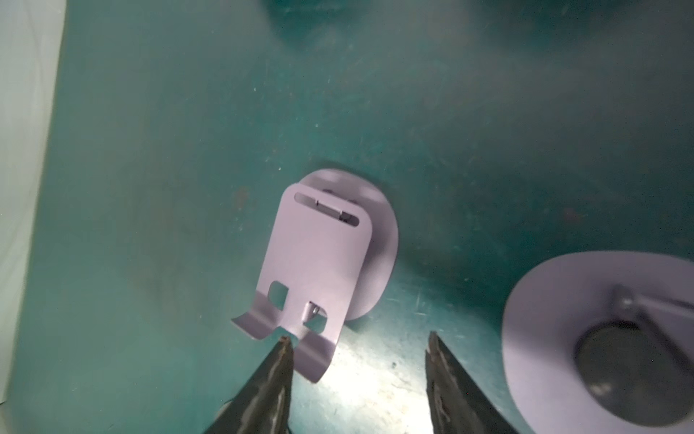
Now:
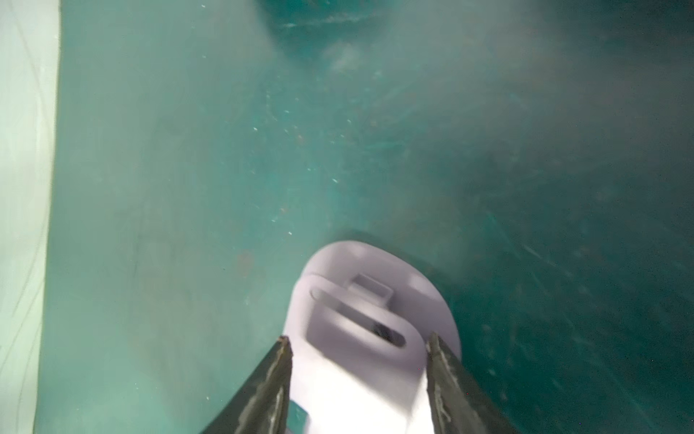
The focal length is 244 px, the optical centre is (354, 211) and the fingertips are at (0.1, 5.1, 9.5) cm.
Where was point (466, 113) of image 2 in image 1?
[408, 74]
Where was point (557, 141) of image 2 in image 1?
[461, 91]
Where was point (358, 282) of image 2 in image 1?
[328, 191]
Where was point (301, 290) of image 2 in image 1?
[287, 196]
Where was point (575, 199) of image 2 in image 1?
[470, 126]
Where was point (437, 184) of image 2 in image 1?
[387, 123]
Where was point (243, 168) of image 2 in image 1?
[241, 122]
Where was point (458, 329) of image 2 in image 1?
[398, 221]
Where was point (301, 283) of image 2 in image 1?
[287, 195]
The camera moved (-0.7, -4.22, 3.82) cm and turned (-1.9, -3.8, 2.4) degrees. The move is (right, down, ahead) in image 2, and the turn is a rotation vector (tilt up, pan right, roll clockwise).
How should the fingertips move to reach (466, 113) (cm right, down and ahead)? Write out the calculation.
Match in image 1: (408, 74)
Lens distortion: small, but non-square pixels can throw off triangulation
Depth by eye ≈ 9.3 cm
Right of the camera ≈ 4.2 cm
Down from the camera ≈ -3.5 cm
From the fingertips = (right, down, depth) - fingertips = (4.2, -3.5, 9.3) - (0.1, 5.1, 9.5) = (4.1, -8.6, -0.2) cm
If I closed now, would that point be between the fingertips? no
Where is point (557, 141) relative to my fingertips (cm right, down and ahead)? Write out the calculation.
Match in image 1: (461, 91)
Lens distortion: small
Without the rotation = (461, 91) rotated by (1.9, 3.8, -2.4) degrees = (477, 72)
Shift in x = 477 - 557 = -80 px
Pixels from centre = 477 - 354 = 123 px
Depth = (focal length * move right - pixels from centre * move ahead) / shift = (244 * (-0.7) - 123 * 3.82) / (-80) = (-170.8 - 469.86) / (-80) = -640.66 / (-80) = 8.0 cm
Right of the camera ≈ 6.7 cm
Down from the camera ≈ -2.1 cm
From the fingertips = (right, down, depth) - fingertips = (6.7, -2.1, 8.0) - (0.1, 5.1, 9.5) = (6.6, -7.2, -1.5) cm
If I closed now, would that point be between the fingertips? no
